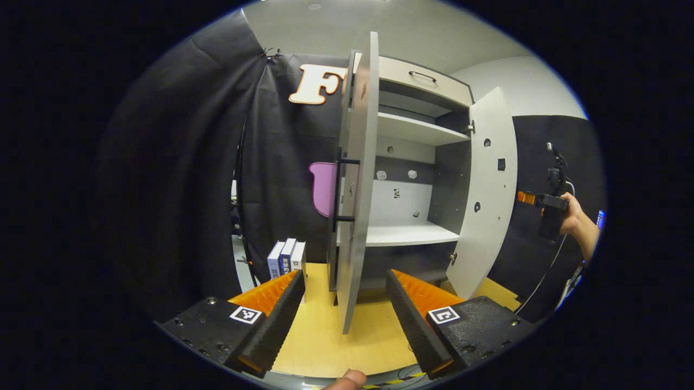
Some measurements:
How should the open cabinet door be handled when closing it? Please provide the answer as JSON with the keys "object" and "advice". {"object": "cabinet door", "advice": "Swing it gently on its hinges and keep fingers clear of the edge."}
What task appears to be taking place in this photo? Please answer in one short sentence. A gripper appears to be opening or closing the doors of a cabinet.
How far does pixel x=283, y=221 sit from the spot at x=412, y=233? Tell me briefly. That's roughly 0.581 m.
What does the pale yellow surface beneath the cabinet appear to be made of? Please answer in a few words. Wood or a wood-like laminate.
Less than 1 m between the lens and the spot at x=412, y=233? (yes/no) yes
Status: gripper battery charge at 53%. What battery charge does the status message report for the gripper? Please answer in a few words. 53%
